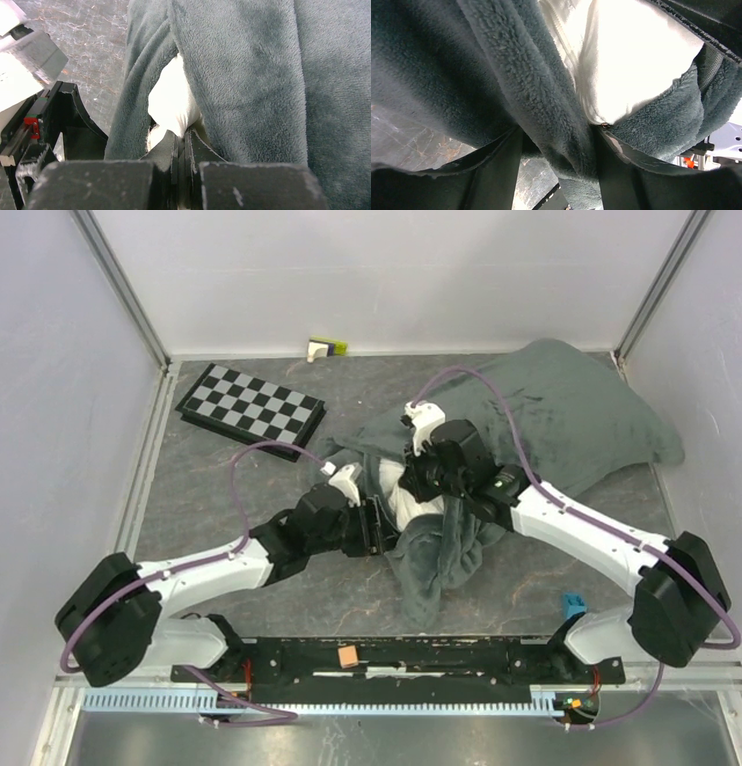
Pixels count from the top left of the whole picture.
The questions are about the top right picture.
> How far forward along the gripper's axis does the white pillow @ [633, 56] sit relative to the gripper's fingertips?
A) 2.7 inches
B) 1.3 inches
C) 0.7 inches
B) 1.3 inches
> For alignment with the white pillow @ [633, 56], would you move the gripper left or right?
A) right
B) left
A) right
